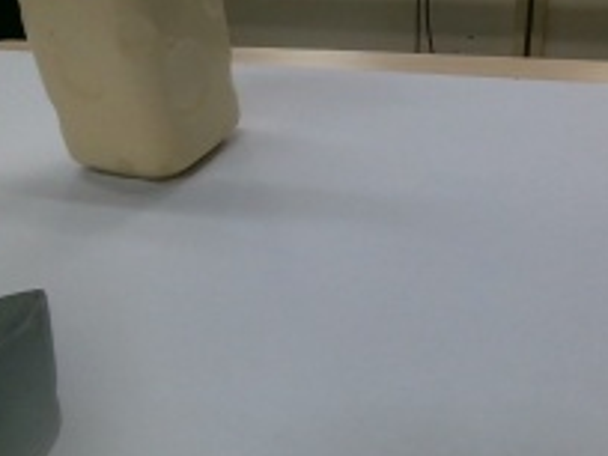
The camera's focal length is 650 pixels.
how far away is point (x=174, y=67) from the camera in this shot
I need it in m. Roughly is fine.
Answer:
0.32
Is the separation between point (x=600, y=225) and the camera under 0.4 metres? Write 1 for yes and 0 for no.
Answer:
1
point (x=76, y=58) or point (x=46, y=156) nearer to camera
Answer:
point (x=76, y=58)
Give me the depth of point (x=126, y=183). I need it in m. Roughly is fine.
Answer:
0.35
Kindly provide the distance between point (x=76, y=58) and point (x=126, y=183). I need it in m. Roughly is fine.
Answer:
0.07
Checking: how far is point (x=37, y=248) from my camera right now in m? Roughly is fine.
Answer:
0.30
